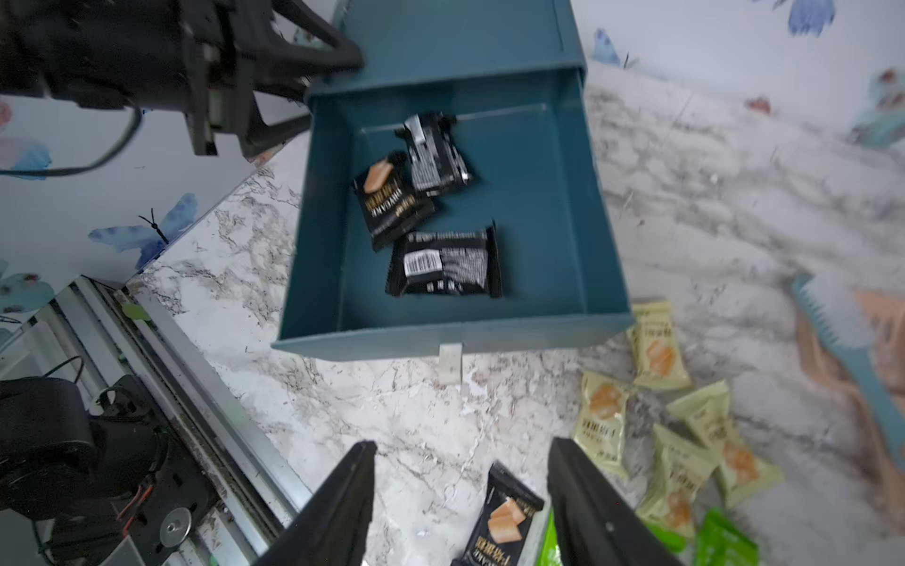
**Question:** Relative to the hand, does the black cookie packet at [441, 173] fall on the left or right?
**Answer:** left

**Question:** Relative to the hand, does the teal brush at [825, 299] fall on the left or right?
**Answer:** right

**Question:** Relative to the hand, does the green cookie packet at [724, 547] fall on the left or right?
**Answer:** right

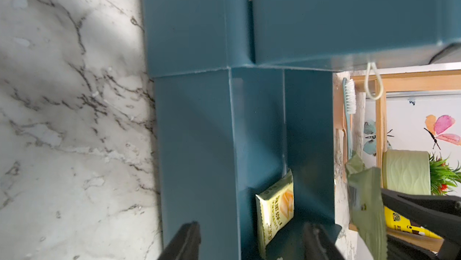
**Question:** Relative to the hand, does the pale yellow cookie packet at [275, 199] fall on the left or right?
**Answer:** right

